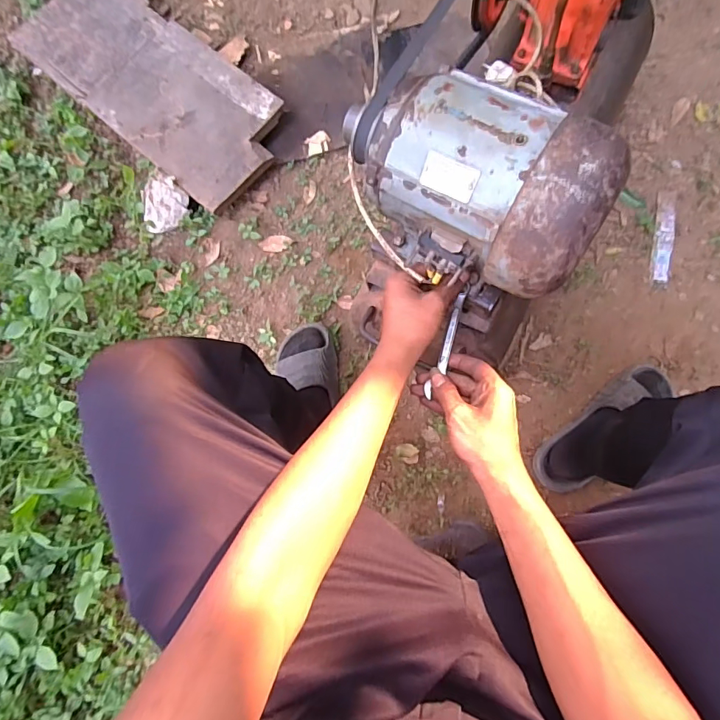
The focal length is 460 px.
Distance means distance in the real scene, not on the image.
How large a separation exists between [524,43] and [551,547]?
628 millimetres

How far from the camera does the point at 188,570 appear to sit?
356mm

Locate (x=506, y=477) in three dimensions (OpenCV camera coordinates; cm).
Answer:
(13.0, 10.2, 40.5)

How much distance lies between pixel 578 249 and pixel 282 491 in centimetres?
31.7

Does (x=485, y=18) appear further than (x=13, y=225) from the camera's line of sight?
No

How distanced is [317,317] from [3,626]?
67.7cm

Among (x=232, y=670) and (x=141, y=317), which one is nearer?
(x=232, y=670)

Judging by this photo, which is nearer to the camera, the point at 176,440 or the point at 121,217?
the point at 176,440

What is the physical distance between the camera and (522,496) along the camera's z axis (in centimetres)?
39.6

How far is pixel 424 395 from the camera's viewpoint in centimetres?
49.6

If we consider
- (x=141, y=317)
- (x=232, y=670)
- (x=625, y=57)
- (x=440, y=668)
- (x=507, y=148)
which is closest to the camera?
(x=232, y=670)

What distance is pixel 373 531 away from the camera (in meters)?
0.42

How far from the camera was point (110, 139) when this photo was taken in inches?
39.68

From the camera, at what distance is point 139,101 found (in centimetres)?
94.1

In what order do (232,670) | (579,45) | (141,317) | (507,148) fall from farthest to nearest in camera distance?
(141,317) → (579,45) → (507,148) → (232,670)

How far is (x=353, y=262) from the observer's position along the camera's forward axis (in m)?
0.92

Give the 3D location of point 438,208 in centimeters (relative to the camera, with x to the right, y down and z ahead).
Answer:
(7.3, -14.2, 41.9)

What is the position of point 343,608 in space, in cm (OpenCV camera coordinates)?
(-1.3, 20.0, 37.8)

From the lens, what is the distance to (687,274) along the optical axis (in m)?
0.83

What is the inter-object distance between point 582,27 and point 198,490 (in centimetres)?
68.1

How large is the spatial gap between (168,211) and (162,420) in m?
0.71

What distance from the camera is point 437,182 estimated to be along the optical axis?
0.41 meters

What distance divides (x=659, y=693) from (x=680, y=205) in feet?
2.81
